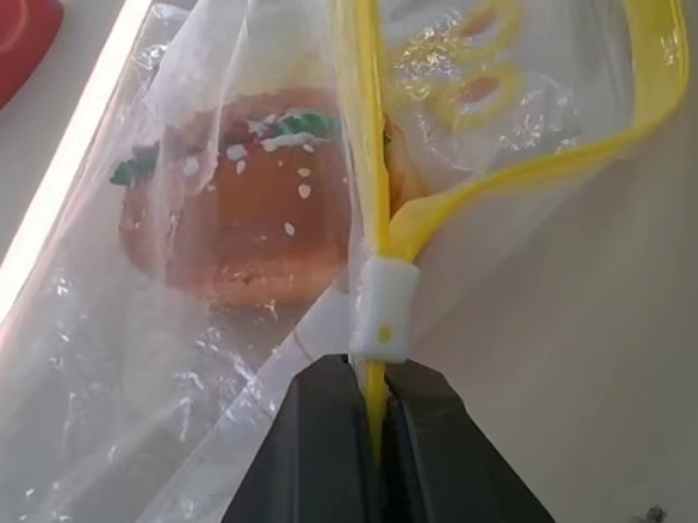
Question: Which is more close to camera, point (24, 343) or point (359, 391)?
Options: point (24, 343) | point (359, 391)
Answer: point (359, 391)

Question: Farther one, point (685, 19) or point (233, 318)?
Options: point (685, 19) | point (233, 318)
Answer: point (233, 318)

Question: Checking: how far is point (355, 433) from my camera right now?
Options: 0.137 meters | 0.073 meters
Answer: 0.073 meters

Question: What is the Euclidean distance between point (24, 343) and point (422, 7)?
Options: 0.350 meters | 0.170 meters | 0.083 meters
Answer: 0.170 meters

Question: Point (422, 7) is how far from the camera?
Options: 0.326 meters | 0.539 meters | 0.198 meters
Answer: 0.198 meters

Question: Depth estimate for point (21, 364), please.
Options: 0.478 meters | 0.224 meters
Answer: 0.224 meters

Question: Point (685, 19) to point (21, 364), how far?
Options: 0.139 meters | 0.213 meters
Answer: 0.213 meters

